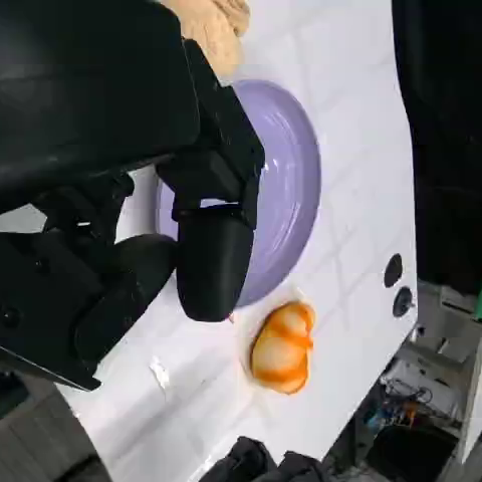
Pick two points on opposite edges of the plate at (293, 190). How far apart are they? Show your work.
True span ≈ 18.6 cm
Edge pixels: (275, 85), (280, 282)
Span in the image = √((280 − 275)² + (282 − 85)²) = 197 px
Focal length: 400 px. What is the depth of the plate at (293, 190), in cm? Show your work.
Depth = focal length × true span / span in the image = 400 × 18.6 / 197 = 37.8 cm
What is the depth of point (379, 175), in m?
0.53
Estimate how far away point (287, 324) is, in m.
0.43
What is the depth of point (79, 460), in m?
1.09
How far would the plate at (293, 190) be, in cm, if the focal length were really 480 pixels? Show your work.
Depth = focal length × true span / span in the image = 480 × 18.6 / 197 = 45.3 cm
